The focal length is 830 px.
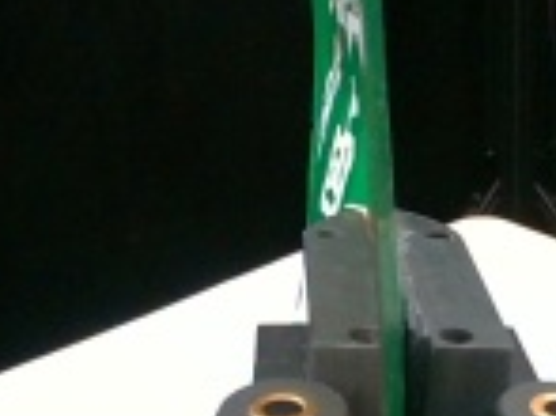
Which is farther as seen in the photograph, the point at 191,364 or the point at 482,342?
the point at 191,364

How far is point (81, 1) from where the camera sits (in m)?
1.076

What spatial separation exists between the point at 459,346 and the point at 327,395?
0.014 metres

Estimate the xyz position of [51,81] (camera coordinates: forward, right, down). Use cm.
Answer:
(108.0, -29.1, -16.2)

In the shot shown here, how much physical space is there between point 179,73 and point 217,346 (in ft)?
2.508

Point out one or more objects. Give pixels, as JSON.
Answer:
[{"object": "pouch", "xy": [346, 85]}]

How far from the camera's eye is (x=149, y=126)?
1.168m

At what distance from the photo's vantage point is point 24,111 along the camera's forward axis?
107.1 centimetres

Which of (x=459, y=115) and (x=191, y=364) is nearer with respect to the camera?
(x=191, y=364)

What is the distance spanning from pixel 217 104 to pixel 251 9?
14.4cm

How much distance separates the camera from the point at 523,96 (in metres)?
1.424

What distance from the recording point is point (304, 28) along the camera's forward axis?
125.7 centimetres

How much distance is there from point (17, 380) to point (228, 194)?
32.20 inches

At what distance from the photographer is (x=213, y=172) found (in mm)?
1239

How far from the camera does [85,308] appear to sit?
3.869 ft

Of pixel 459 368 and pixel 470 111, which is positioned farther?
pixel 470 111

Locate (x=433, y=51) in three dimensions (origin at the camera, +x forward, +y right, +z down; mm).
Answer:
(1392, 262, -263)

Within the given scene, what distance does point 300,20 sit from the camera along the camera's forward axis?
4.103 feet
